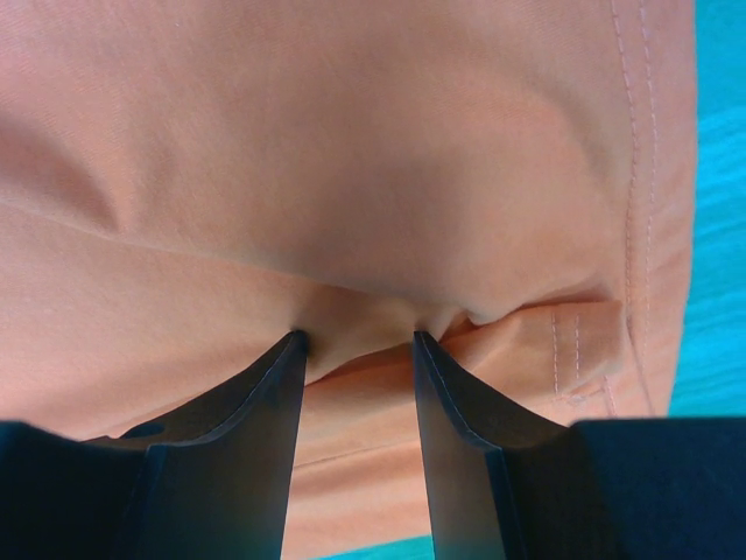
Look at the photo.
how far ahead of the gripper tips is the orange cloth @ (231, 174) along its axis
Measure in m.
0.011 m.
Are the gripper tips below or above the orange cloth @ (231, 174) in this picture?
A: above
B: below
B
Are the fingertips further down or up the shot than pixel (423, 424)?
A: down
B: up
B
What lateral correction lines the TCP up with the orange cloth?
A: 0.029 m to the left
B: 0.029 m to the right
A
